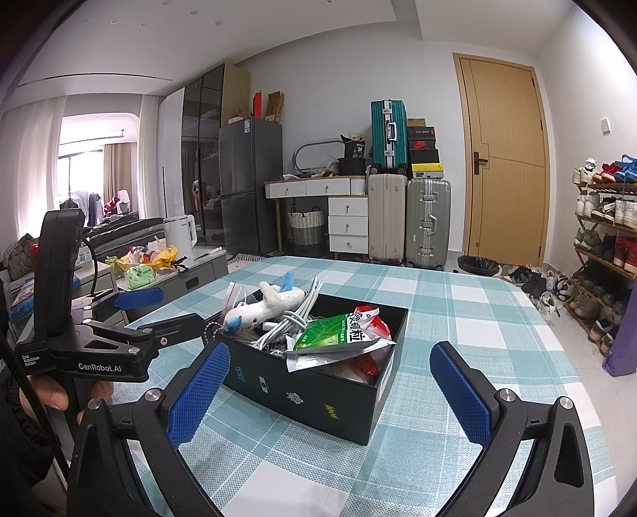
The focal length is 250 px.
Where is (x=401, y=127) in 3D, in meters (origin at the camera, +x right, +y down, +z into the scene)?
(0.562, -1.171, 1.614)

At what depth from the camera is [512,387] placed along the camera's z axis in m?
0.194

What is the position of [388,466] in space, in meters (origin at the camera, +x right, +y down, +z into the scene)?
(0.045, 0.147, 0.142)

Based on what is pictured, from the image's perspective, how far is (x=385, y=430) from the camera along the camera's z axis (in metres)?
0.178

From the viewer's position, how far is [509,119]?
1.478 m

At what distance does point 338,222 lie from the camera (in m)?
2.034

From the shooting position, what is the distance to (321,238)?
7.293 feet

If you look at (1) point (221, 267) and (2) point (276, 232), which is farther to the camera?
(2) point (276, 232)

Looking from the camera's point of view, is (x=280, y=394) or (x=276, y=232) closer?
(x=280, y=394)

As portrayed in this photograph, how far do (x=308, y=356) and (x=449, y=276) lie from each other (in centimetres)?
47.6

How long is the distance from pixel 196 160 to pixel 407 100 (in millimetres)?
2477

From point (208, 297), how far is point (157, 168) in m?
3.592

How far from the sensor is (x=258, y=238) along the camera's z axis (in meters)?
2.343

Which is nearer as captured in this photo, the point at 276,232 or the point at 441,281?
the point at 441,281

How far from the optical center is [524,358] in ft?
0.766

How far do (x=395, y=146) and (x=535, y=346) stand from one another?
182.3 centimetres

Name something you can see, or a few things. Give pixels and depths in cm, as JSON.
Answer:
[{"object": "table", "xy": [458, 318], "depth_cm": 35.0}, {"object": "green packet", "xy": [338, 330], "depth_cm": 17.9}, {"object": "red packet", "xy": [372, 323], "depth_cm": 21.6}, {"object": "kettle", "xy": [180, 234], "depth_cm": 102.0}, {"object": "black open box", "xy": [310, 389], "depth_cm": 16.5}]

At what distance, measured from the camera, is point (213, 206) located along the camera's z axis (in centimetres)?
261.4
